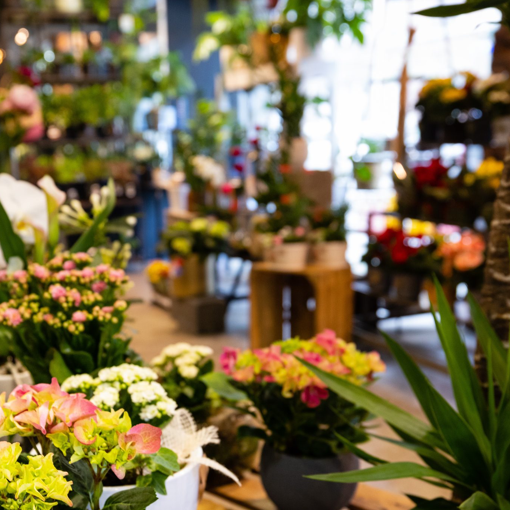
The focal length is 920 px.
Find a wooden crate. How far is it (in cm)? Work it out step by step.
Pixel: (301, 299)
Opposite edges: (251, 306), (352, 297)
Size in the image = sqrt((352 - 251)^2 + (306 - 297)^2) = 101 px
True size ≈ 38.3 cm
Distance from the camera = focal length * true size / size in the image = 920 * 38.3 / 101 = 348.9 cm
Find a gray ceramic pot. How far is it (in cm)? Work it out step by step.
Pixel: (304, 488)
Opposite edges: (261, 474), (353, 495)
Size in the image = sqrt((353 - 261)^2 + (495 - 474)^2) = 94 px
True size ≈ 13.5 cm
Distance from the camera = focal length * true size / size in the image = 920 * 13.5 / 94 = 132.1 cm
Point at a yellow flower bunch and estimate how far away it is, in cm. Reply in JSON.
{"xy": [20, 483], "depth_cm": 83.1}
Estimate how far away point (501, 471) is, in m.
1.130
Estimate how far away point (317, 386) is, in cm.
125.4
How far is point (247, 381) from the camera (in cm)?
132.1
